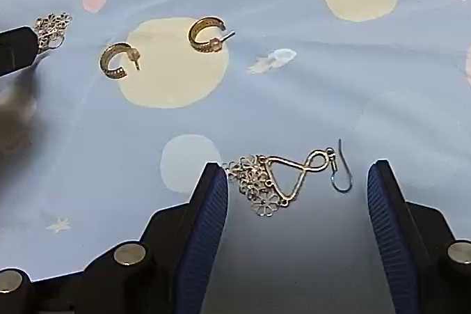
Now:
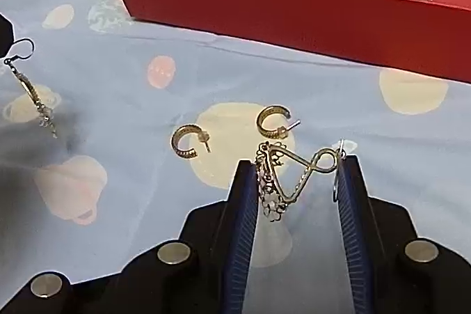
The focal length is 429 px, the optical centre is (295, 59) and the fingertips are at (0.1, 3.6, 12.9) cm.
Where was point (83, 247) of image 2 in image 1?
[11, 176]
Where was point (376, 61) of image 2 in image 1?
out of view
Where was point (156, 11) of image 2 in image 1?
out of view
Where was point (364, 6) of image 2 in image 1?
out of view
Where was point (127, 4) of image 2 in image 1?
out of view
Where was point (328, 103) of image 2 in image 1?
[265, 11]
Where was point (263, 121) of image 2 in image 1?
[196, 35]
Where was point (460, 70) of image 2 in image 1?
out of view
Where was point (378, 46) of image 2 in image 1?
out of view
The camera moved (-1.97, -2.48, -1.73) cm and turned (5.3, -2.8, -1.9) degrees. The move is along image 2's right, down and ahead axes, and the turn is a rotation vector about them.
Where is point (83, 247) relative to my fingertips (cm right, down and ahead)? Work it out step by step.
In image 1: (11, 176)
Lens distortion: too large to triangulate
Depth ≈ 16.8 cm
Right of the camera ≈ -9.8 cm
Down from the camera ≈ 8.7 cm
Offset = (right, down, depth) - fingertips = (-9.8, 8.7, 16.8) - (0.1, 3.6, 12.9) = (-9.9, 5.1, 3.9) cm
Would the fingertips close on that exact spot? no
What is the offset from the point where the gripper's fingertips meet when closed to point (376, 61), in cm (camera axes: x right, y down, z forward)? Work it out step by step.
In image 1: out of view, so can't triangulate
Depth ≈ 21.8 cm
Right of the camera = (x - centre x) * depth / focal length = (376 - 295) * 21.8 / 429 = 4.1 cm
Down from the camera = (y - centre y) * depth / focal length = (61 - 59) * 21.8 / 429 = 0.1 cm
Offset = (right, down, depth) - fingertips = (4.1, 0.1, 21.8) - (0.1, 3.6, 12.9) = (4.0, -3.5, 8.9) cm
Would the fingertips close on that exact spot? no
